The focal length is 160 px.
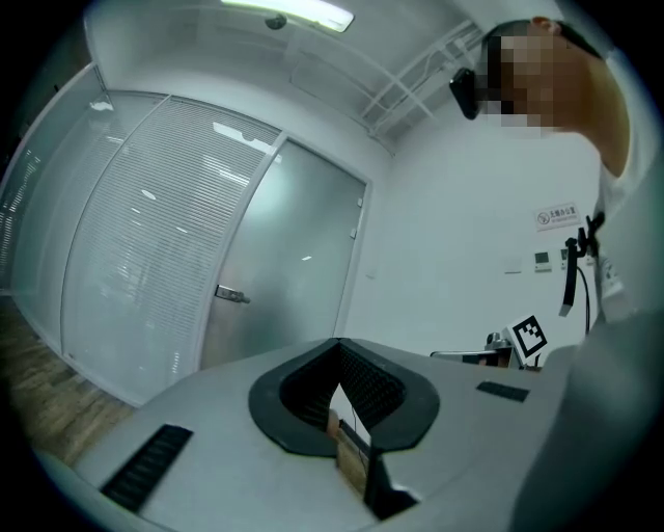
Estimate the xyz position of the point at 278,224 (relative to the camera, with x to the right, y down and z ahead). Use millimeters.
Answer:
(-372, -262, 1013)

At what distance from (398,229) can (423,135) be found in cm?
121.7

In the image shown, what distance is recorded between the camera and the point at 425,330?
0.79m

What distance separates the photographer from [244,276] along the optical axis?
34.94 inches

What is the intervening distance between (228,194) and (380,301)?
128.3 cm

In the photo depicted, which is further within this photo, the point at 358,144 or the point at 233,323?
the point at 358,144

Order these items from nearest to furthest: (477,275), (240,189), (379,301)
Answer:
(477,275) → (240,189) → (379,301)

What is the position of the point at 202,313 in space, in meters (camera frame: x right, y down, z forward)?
(-0.751, 0.286, 0.726)

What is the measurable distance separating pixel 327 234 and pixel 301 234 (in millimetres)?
206

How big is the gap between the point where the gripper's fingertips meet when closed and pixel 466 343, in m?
0.88

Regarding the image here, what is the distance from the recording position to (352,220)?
1.31m

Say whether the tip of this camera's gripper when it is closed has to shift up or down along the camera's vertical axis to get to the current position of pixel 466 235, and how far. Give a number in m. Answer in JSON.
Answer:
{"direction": "up", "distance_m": 0.223}

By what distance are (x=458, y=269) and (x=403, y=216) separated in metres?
0.66

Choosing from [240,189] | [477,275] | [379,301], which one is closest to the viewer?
[477,275]

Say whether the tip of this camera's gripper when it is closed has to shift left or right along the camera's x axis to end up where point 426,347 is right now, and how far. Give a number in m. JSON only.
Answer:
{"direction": "right", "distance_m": 0.520}

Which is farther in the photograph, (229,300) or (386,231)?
(386,231)

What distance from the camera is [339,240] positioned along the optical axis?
4.044 ft

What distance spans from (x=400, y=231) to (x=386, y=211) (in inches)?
12.79

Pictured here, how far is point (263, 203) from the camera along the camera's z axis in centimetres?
97.0

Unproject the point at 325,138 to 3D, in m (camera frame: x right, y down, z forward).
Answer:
(-0.076, -1.150, 1.218)

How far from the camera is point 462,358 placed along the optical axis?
0.17m

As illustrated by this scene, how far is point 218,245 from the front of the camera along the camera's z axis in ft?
2.59

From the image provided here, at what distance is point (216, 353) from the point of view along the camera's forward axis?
2.467ft

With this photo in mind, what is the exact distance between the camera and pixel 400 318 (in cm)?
95.3

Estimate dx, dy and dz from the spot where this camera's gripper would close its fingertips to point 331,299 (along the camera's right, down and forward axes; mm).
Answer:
(-23, 218, 1045)

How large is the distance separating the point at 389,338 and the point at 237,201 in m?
1.33

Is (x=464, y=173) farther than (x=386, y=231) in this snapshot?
No
